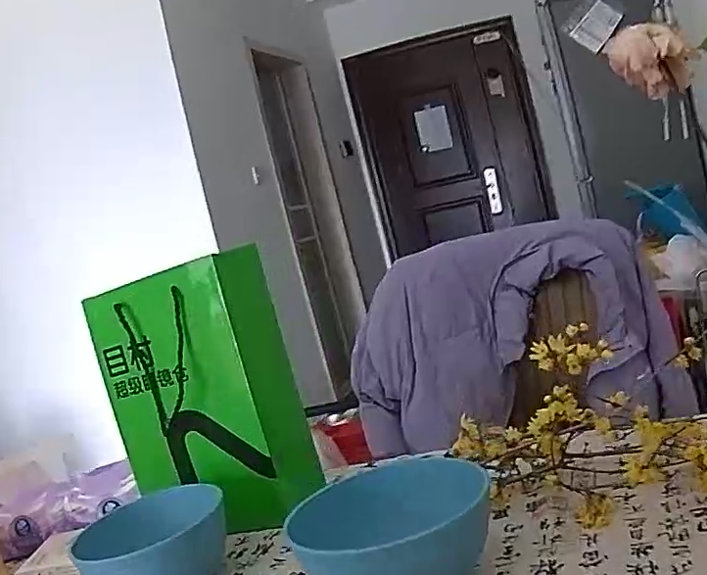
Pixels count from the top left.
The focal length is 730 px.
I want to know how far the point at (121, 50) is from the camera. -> Close to 2934 millimeters.
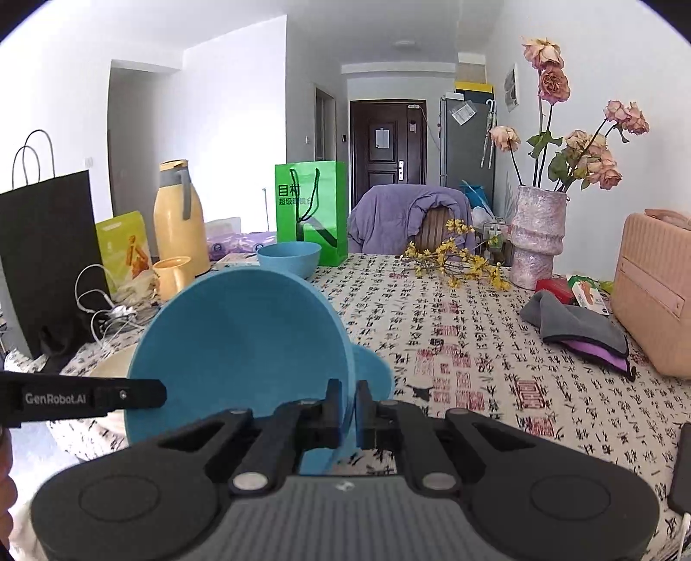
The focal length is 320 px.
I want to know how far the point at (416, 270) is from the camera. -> Close to 733 millimeters.
